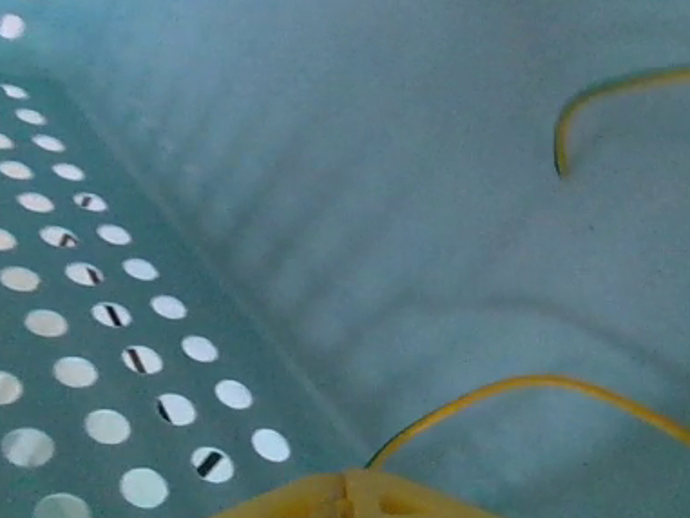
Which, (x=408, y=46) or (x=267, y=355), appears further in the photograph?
(x=267, y=355)

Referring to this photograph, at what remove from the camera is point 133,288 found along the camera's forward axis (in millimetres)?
170

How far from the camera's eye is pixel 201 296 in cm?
18.2

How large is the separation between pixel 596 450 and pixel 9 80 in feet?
0.646

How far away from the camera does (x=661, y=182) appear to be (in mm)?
122

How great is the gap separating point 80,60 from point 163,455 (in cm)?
15.0

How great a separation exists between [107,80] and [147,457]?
13.8cm

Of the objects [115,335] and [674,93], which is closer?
[674,93]

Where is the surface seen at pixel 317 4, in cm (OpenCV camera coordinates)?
(-0.7, -6.1, 17.0)

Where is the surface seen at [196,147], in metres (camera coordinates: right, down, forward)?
(-0.042, -0.031, 0.200)

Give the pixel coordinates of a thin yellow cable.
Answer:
(618, 404)

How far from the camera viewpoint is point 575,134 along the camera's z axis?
13.2cm

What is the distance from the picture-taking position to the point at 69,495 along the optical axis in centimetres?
12.0

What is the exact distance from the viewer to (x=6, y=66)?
0.727 feet

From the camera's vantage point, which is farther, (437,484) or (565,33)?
(437,484)

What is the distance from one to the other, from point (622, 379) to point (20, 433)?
10.6 centimetres

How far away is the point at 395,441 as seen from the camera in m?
0.155

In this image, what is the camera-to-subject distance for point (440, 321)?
0.492 feet
